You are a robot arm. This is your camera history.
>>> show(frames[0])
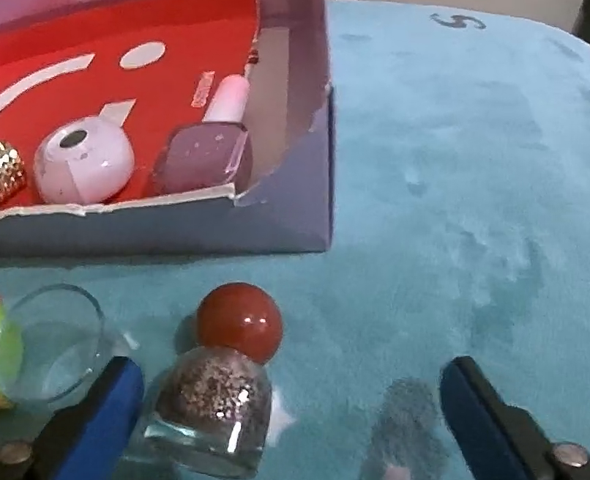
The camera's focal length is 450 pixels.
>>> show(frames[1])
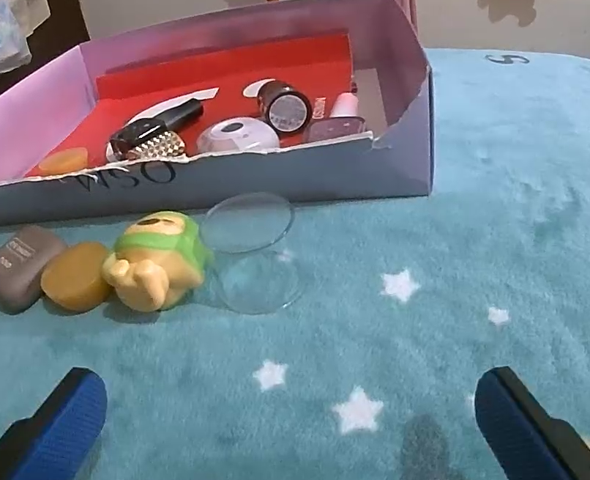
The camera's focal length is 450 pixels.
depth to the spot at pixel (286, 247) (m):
0.205
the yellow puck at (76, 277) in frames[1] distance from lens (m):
0.187
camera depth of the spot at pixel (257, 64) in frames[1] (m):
0.381
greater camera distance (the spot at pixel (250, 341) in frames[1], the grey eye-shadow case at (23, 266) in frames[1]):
grey eye-shadow case at (23, 266) in frames[1]
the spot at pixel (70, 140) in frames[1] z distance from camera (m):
0.355
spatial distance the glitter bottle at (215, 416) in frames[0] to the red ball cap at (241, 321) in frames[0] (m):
0.028
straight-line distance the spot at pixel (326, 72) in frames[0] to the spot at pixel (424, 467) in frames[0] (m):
0.112
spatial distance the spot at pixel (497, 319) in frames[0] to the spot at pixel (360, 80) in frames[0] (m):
0.156
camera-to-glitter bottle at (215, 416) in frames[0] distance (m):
0.099
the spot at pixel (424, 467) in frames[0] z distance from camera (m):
0.110
